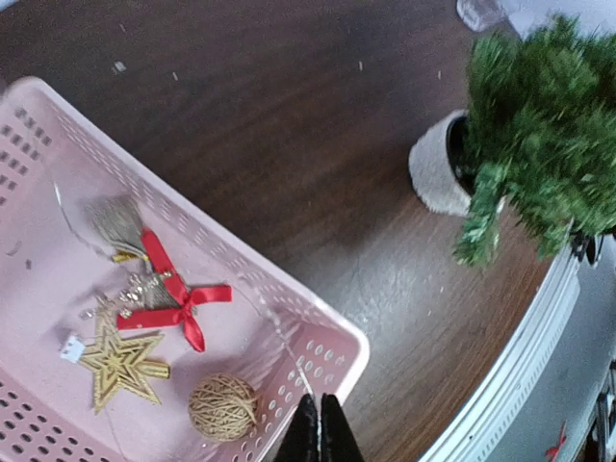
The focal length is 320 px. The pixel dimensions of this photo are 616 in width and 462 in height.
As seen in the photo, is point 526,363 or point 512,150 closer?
point 512,150

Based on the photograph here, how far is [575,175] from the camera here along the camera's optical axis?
15.5 centimetres

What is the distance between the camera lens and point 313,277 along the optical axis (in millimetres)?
284

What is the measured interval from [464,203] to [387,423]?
24.1 centimetres

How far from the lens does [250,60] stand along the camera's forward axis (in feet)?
0.908

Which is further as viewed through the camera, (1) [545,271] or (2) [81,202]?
(1) [545,271]

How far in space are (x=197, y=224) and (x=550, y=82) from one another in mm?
237

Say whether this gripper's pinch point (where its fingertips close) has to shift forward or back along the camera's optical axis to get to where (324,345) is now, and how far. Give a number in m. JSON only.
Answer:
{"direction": "forward", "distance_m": 0.141}

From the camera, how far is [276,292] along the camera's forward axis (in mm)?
220

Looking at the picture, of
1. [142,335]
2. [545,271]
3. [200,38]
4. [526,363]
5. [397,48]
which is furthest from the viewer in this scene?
[545,271]

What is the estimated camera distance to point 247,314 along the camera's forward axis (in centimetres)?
25.5

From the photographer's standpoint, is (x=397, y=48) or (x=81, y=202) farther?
(x=397, y=48)

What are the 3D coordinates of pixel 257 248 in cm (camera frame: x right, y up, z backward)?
(-4.9, -0.7, -26.6)

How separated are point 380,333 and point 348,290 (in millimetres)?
57

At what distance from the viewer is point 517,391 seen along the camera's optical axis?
0.394m

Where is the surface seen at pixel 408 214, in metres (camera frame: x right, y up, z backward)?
(0.097, 0.028, -0.332)

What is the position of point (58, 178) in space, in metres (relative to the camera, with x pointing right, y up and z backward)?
(-0.206, 0.050, -0.199)

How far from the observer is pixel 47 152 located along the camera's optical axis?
0.619ft

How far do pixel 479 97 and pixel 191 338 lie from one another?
0.946 ft

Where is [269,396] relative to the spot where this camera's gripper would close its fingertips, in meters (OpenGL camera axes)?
(-0.039, -0.074, -0.150)

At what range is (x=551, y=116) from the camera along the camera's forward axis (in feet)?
0.518

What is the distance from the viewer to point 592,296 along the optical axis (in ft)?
1.754

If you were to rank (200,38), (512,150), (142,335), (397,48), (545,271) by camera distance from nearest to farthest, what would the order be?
(512,150) → (142,335) → (200,38) → (397,48) → (545,271)

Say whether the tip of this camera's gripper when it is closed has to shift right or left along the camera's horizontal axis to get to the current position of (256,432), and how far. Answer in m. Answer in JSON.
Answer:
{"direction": "left", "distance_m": 0.048}

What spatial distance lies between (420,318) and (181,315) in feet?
0.778

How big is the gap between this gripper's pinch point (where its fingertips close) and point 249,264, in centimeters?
11.6

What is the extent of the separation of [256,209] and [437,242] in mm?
203
